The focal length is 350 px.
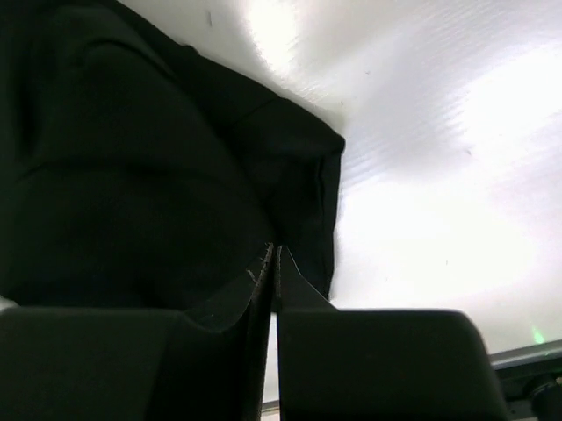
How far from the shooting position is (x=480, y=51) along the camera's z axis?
184mm

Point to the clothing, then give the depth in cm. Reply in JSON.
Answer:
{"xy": [133, 159], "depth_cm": 21.3}

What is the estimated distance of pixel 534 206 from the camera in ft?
0.744

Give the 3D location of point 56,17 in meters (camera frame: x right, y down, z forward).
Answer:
(-0.130, -0.107, 0.191)

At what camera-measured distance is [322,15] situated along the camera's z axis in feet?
0.609

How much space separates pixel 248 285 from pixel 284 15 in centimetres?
15.7

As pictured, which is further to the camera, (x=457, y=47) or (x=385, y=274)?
(x=385, y=274)

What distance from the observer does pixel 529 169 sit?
0.214 meters

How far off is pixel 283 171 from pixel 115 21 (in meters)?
0.129

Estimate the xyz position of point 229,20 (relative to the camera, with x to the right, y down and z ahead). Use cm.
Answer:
(-3.4, -10.6, 19.3)

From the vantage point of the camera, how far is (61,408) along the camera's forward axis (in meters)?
0.029

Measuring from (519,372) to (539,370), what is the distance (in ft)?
0.051

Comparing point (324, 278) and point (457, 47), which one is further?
point (324, 278)

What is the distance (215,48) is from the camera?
203 millimetres

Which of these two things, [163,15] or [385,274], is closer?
[163,15]

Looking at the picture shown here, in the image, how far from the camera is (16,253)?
24.0 cm

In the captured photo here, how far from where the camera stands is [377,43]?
7.45 inches

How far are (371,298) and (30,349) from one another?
11.13 inches
